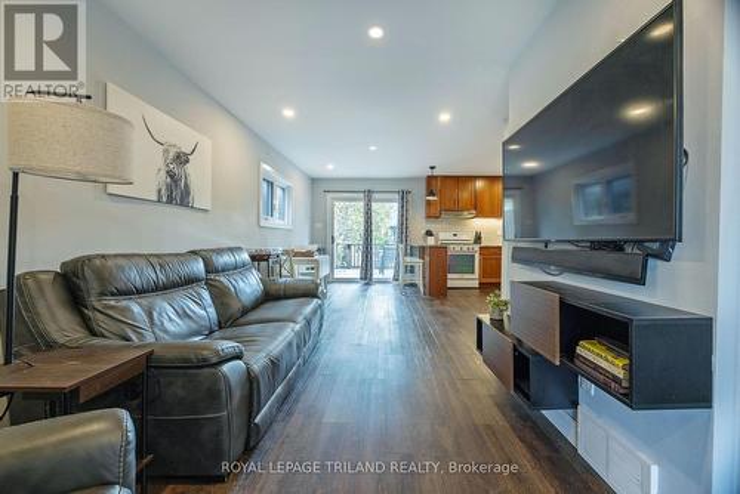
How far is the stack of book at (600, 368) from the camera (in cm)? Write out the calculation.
Edge pixels: (576, 346), (629, 386)
Real size ≈ 24.7 cm
Size in pixels = √((629 − 576)² + (386 − 346)²) = 66 px
Focal length ≈ 340 px
Distance = focal length × real size ÷ size in pixels = 340 × 24.7 ÷ 66 = 127.2 cm
